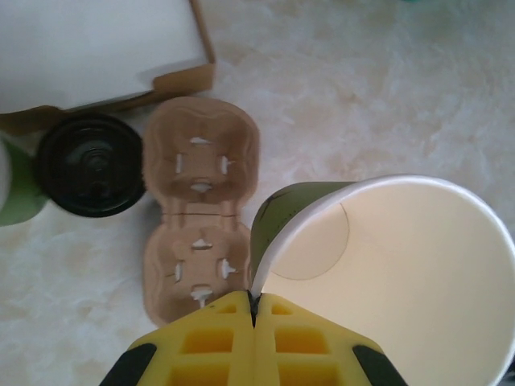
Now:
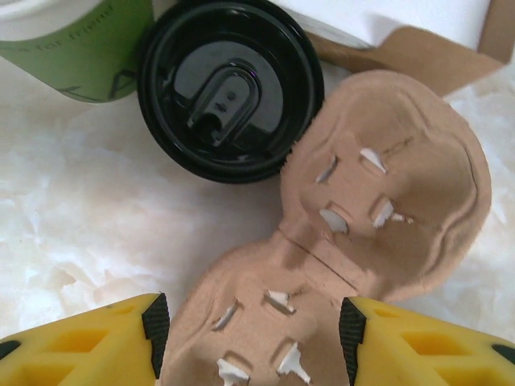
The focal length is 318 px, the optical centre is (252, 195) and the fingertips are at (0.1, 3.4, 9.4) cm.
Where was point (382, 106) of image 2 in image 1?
[175, 118]
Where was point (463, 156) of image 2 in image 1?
[232, 115]
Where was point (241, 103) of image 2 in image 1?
[105, 168]
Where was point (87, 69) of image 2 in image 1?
[21, 207]
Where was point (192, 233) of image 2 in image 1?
[131, 244]
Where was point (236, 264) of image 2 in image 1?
[154, 242]
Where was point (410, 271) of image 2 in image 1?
[243, 187]
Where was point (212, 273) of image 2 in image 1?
[145, 253]
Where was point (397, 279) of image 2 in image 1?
[237, 196]
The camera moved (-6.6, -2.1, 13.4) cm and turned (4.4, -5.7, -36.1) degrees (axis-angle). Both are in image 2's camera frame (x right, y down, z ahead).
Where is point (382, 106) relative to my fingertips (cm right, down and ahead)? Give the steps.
In image 1: (175, 118)
Lens distortion: small
With the camera's turn undone = (175, 118) rotated by (-4.4, 5.7, 36.1) degrees = (258, 123)
Shift in x = 258 - 382 = -124 px
Pixels from centre = 258 - 252 = 6 px
Depth = (focal length * move right - pixels from centre * move ahead) / shift = (318 * (-6.6) - 6 * 13.4) / (-124) = (-2098.8 - 80.4) / (-124) = -2179.2 / (-124) = 17.6 cm
Right of the camera = (x - centre x) * depth / focal length = (382 - 252) * 17.6 / 318 = 7.2 cm
Down from the camera = (y - centre y) * depth / focal length = (106 - 195) * 17.6 / 318 = -4.9 cm
Offset = (right, down, depth) - fingertips = (7.2, -4.9, 17.6) - (0.1, 3.4, 9.4) = (7.1, -8.3, 8.2) cm
Would closing now pinch that exact spot? no
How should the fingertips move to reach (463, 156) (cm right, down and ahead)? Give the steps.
In image 1: (232, 115)
Lens distortion: small
With the camera's turn undone = (232, 115) rotated by (-4.4, 5.7, 36.1) degrees = (305, 152)
Shift in x = 305 - 463 = -158 px
Pixels from centre = 305 - 252 = 53 px
Depth = (focal length * move right - pixels from centre * move ahead) / shift = (318 * (-6.6) - 53 * 13.4) / (-158) = (-2098.8 - 710.2) / (-158) = -2809 / (-158) = 17.8 cm
Right of the camera: about 12.0 cm
Down from the camera: about -2.2 cm
Offset = (right, down, depth) - fingertips = (12.0, -2.2, 17.8) - (0.1, 3.4, 9.4) = (11.9, -5.6, 8.4) cm
Would closing now pinch that exact spot? no
